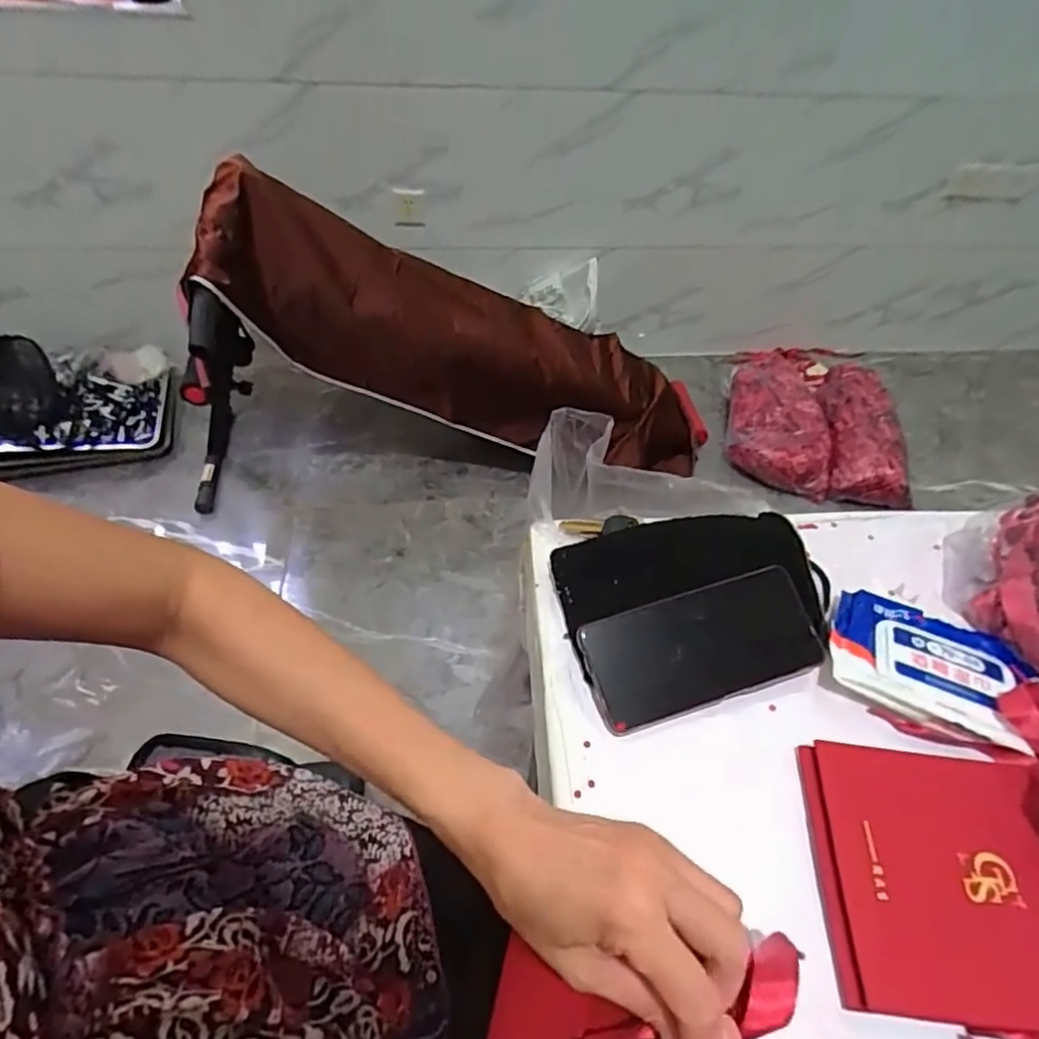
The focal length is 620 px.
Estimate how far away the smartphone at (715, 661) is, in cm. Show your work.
Edge pixels: (589, 684), (806, 612)
True size parallel to the image plane ≈ 16.4 cm
Size in the image = √((806 − 589)² + (684 − 612)²) = 229 px
Depth = focal length × true size / size in the image = 620 × 16.4 / 229 = 44.4 cm
